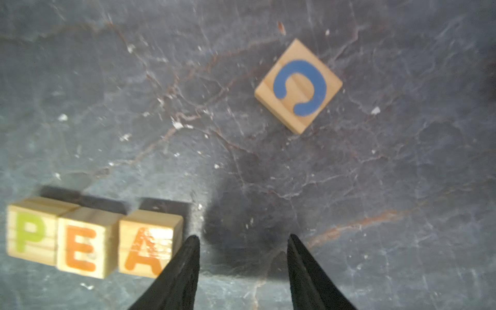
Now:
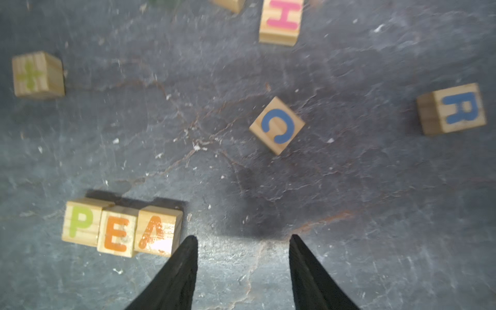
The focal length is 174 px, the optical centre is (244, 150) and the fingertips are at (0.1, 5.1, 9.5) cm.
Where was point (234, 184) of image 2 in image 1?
[233, 175]
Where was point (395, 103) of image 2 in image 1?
[483, 49]
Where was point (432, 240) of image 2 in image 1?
out of view
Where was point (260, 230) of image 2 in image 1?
[270, 236]
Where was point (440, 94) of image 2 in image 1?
out of view
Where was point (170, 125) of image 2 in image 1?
[137, 93]
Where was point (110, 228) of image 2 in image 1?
[71, 241]
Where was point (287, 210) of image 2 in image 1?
[308, 210]
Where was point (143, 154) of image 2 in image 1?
[102, 136]
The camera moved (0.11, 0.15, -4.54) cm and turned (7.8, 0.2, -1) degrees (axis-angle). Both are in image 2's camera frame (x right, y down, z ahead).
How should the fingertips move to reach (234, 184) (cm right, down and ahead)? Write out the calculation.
In image 1: (233, 175)
Lens distortion: small, but non-square pixels can throw off triangulation
Depth by eye ≈ 14.6 cm
Right of the camera ≈ -0.8 cm
Down from the camera ≈ 2.6 cm
Offset = (right, down, depth) - fingertips = (-0.8, 2.6, 14.6) - (0.1, 5.1, 9.5) = (-0.9, -2.5, 5.1) cm
Between the fingers? no
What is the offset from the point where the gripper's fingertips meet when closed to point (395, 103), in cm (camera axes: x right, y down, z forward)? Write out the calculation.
In image 1: (483, 49)
Lens distortion: small
Without the rotation = (483, 49) rotated by (-7.8, -0.2, 1) degrees = (468, 83)
Parallax in x = 468 - 395 = 73 px
Pixels from centre = 468 - 244 = 224 px
Depth = (focal length · move right - pixels from centre · move ahead) / parallax = (174 · 0.11 - 224 · (-4.54)) / 73 = (19.14 - (-1016.96)) / 73 = 1036.1 / 73 = 14.2 cm
Right of the camera ≈ 12.4 cm
Down from the camera ≈ -3.6 cm
Offset = (right, down, depth) - fingertips = (12.4, -3.6, 14.2) - (0.1, 5.1, 9.5) = (12.3, -8.7, 4.7) cm
Between the fingers? no
